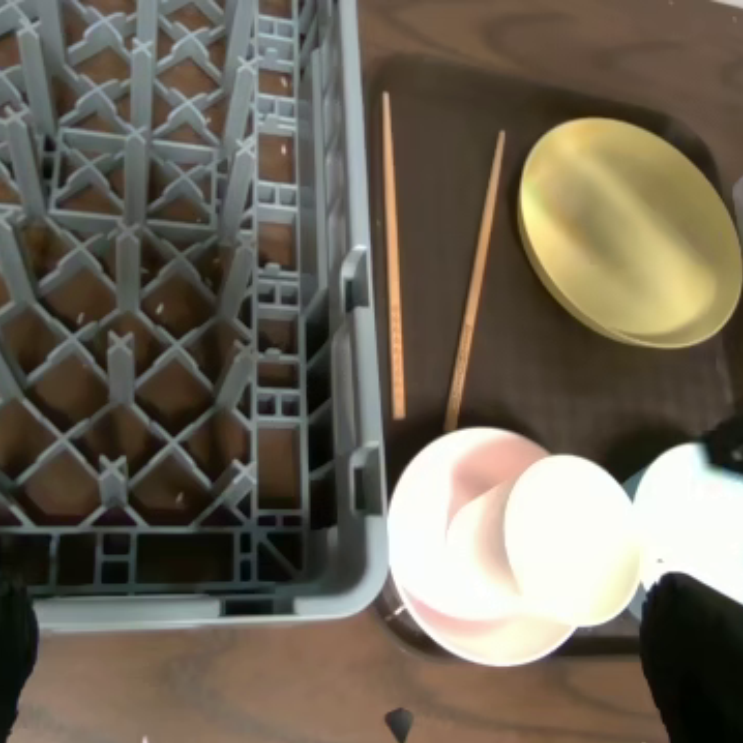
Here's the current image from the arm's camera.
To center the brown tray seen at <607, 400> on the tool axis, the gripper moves 185 mm right and 141 mm down.
